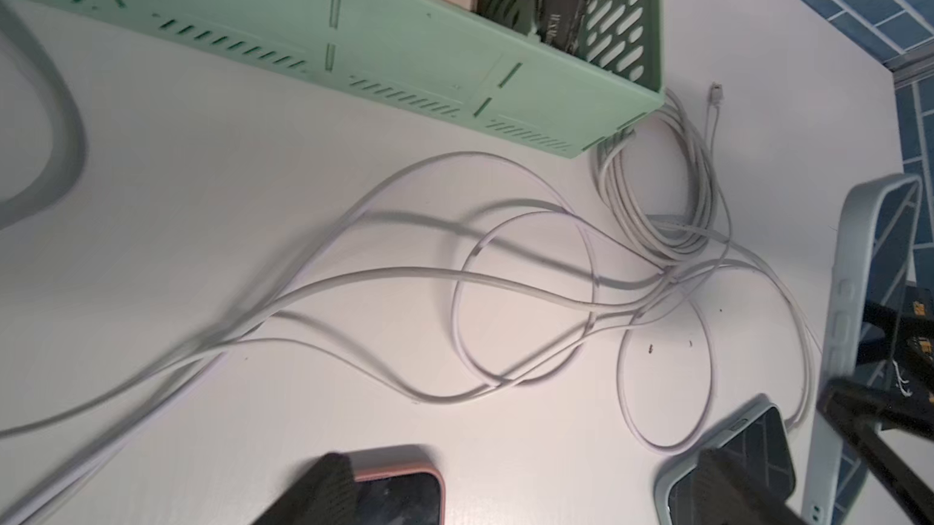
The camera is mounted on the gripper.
Prompt: What advance is still needed to bring the fingertips level with the phone near (752, 436)?
Response: 15.7 cm

Prompt: Where is the phone near (752, 436) left-right relative to the gripper fingers, and how far?
Response: right 18.4 cm

